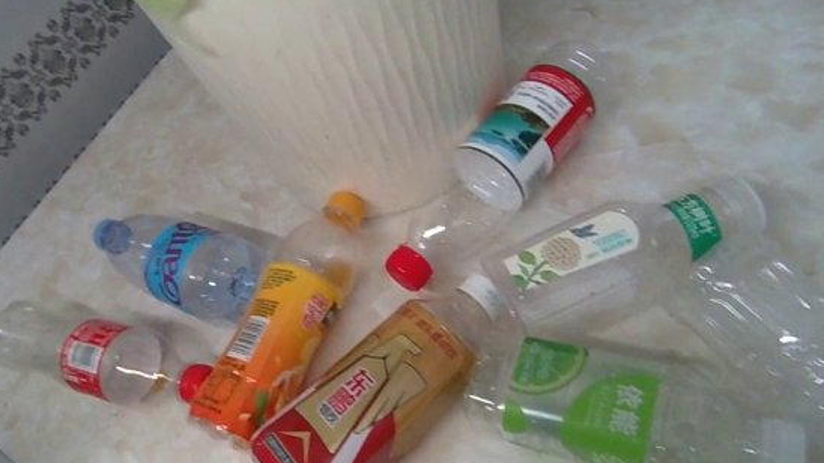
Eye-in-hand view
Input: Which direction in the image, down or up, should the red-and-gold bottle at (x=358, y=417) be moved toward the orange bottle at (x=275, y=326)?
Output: Up.
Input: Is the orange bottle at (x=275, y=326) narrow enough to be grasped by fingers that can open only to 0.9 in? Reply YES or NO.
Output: NO.
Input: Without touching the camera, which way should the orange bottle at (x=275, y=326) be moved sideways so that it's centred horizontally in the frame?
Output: Right.
